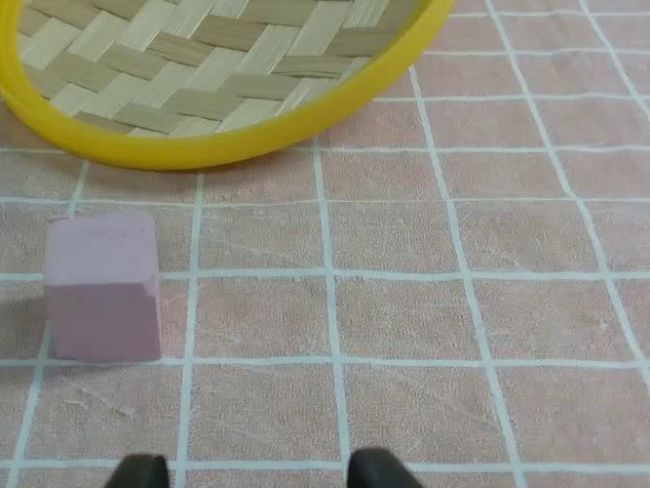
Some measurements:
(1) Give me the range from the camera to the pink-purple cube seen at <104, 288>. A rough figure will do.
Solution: 11in
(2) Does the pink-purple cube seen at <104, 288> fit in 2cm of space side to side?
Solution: no
